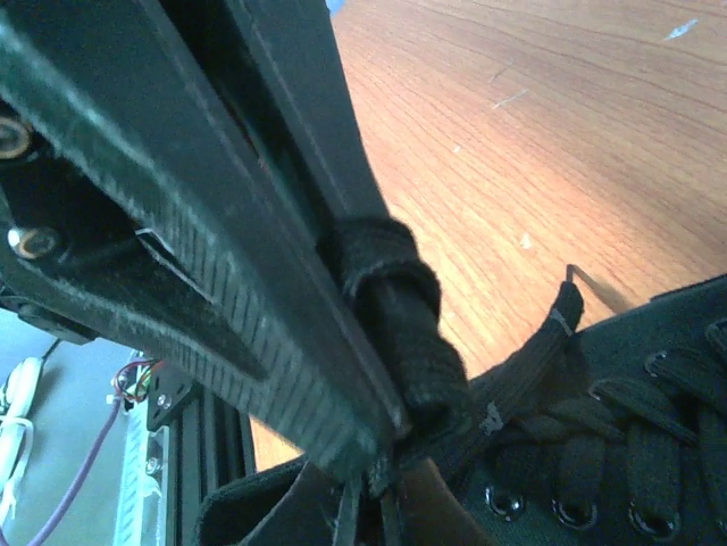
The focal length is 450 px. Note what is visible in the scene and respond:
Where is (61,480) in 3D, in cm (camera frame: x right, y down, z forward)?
(-32.7, 22.5, 47.6)

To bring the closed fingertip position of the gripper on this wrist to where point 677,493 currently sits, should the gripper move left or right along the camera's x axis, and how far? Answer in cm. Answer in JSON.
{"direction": "right", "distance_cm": 6.7}

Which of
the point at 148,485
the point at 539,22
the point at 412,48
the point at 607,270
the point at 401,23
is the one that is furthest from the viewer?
the point at 401,23

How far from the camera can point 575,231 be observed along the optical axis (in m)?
0.198

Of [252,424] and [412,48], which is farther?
[412,48]

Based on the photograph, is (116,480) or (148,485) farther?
(116,480)

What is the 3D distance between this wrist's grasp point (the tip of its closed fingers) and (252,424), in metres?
0.220

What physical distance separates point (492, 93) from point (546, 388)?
0.202 metres

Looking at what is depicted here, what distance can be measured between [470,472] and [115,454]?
1.325ft

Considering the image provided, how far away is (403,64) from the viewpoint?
0.371m

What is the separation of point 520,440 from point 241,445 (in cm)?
23.8

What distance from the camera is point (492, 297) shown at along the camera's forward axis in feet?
0.696

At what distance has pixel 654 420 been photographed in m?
0.105

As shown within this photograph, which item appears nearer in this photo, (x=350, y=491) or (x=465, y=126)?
(x=350, y=491)

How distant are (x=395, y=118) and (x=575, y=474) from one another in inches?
11.37

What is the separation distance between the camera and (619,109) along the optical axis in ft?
0.689

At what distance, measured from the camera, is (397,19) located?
1.373ft

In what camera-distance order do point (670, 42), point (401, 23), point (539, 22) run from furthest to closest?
point (401, 23) → point (539, 22) → point (670, 42)

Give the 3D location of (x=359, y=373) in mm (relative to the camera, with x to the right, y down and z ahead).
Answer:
(-1, 12, 54)

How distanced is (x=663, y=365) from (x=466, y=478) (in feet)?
0.200

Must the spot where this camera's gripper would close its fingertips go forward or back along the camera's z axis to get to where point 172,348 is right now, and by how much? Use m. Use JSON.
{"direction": "back", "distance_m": 0.028}

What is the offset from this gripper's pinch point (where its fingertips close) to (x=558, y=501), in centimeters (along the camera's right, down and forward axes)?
(4.6, 2.1, 1.1)

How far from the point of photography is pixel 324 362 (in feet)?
0.169

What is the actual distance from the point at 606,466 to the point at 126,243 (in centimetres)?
11.6

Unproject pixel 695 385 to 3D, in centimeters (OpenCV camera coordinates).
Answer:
(7.9, 2.7, 10.5)

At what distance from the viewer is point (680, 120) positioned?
188mm

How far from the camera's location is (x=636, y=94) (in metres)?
0.208
